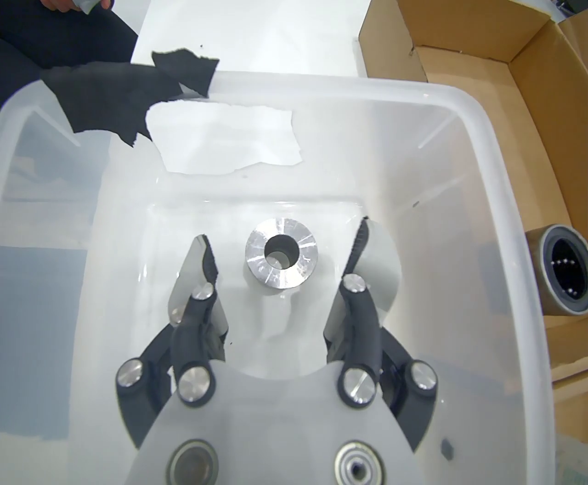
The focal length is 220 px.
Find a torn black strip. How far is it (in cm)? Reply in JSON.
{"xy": [111, 96], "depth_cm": 8.2}
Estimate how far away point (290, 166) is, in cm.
13.7
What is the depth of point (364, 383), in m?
0.056
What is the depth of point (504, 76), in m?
0.236
